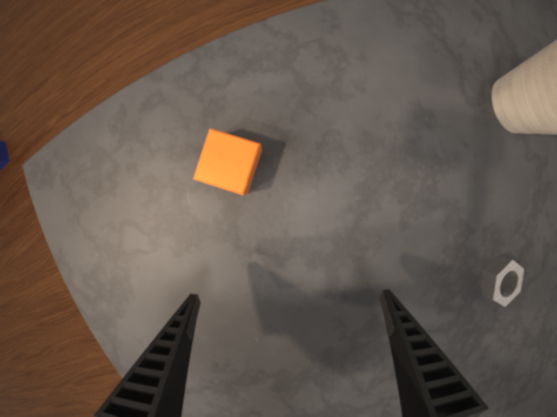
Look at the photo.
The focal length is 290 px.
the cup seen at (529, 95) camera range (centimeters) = 14.5
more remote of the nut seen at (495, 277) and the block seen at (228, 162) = nut
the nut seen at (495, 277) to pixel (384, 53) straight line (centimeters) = 20.6
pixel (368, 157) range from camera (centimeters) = 19.9
